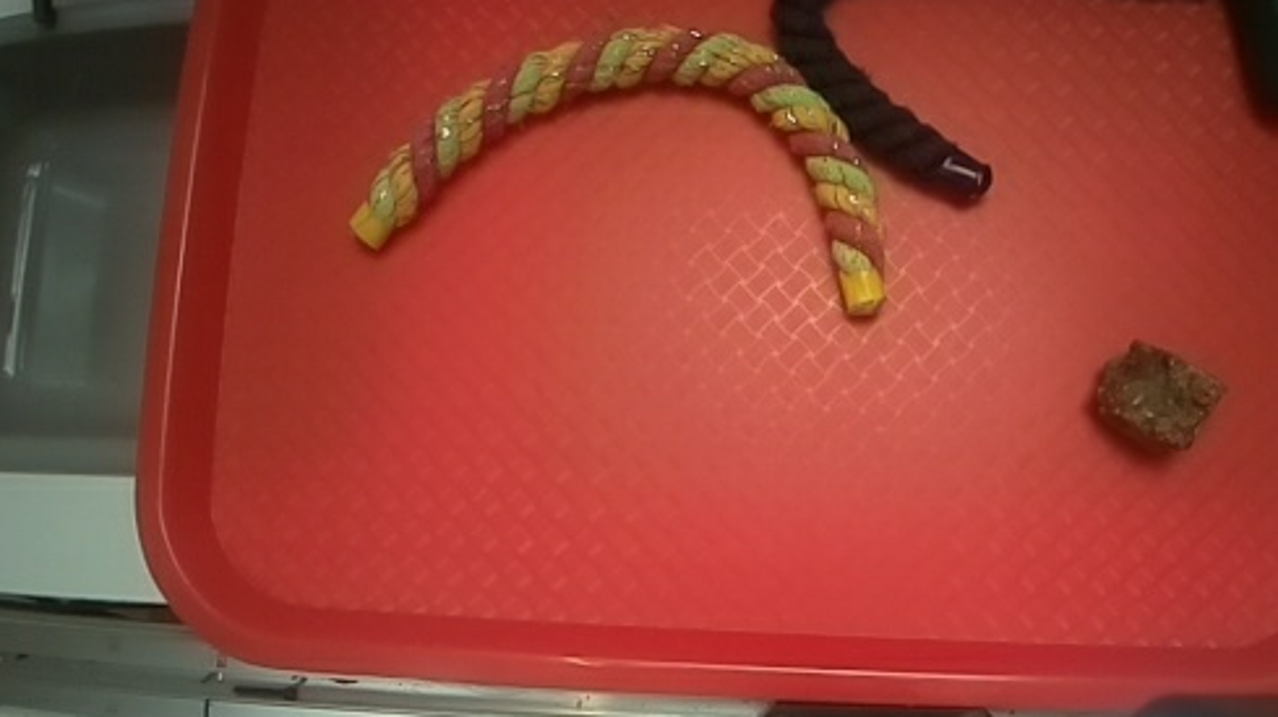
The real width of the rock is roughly 3 centimetres.
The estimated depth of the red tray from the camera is 28 centimetres.
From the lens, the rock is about 26 centimetres away.
